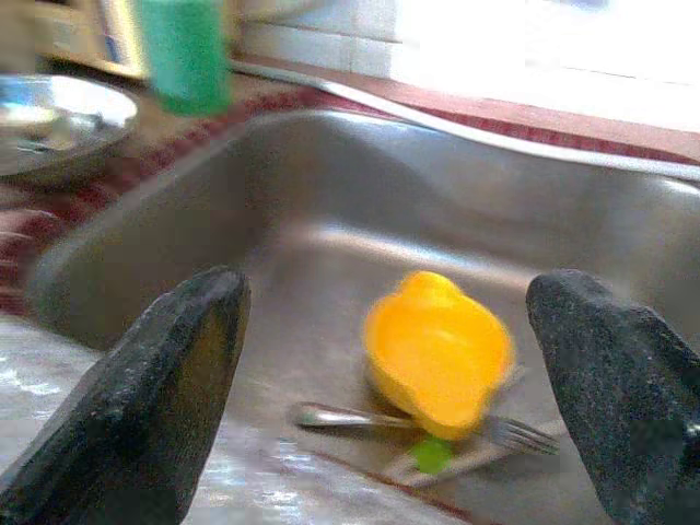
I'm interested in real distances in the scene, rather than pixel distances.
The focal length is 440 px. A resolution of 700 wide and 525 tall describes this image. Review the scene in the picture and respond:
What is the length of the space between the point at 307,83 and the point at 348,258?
17.6 centimetres

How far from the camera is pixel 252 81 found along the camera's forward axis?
0.423m

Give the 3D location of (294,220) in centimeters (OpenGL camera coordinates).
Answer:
(-5.6, 4.0, -45.2)

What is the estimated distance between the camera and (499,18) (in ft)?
1.287

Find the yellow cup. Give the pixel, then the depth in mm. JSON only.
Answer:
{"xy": [436, 347], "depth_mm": 337}

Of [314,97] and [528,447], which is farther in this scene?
[314,97]

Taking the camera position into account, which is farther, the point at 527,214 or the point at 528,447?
the point at 527,214

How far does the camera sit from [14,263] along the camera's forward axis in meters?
0.210

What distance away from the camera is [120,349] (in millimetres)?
66

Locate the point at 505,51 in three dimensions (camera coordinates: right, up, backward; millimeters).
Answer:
(148, 194, -405)

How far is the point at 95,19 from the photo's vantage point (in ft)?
1.096

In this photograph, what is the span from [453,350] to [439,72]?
27.7 cm

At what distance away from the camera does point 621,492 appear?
0.229ft

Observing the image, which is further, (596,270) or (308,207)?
(308,207)

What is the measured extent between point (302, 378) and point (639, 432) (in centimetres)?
30.7

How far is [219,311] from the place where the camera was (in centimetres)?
8.0

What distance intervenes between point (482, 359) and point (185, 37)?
31.8cm

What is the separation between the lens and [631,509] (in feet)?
0.223
